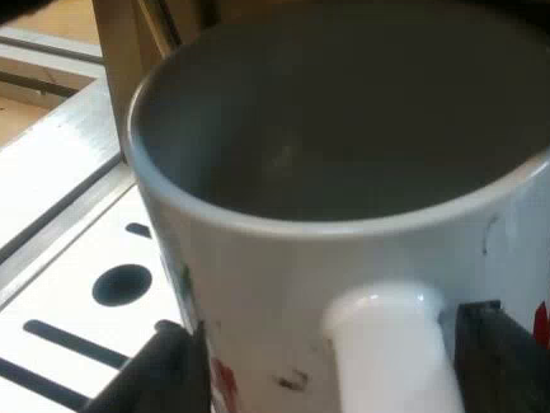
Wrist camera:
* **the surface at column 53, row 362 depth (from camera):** 23.2 centimetres
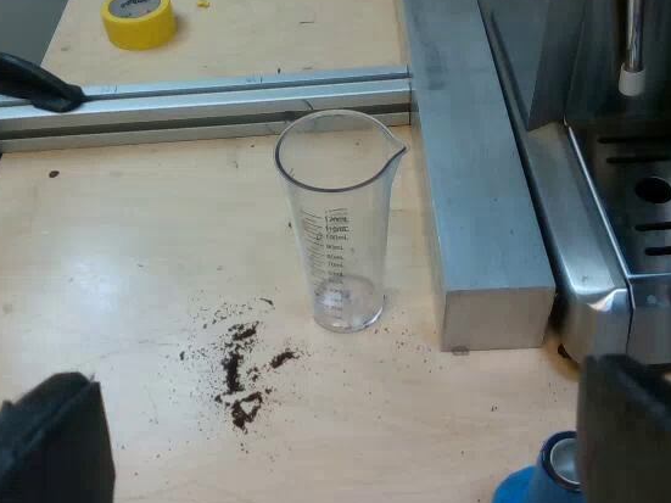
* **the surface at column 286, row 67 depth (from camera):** 55.2 centimetres
